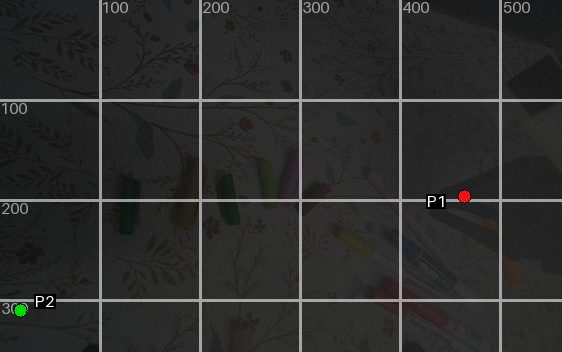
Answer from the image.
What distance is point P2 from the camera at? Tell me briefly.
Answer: I'd say 170 millimetres.
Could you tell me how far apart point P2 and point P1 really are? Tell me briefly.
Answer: That's roughly 370 millimetres.
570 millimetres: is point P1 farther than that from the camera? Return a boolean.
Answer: false
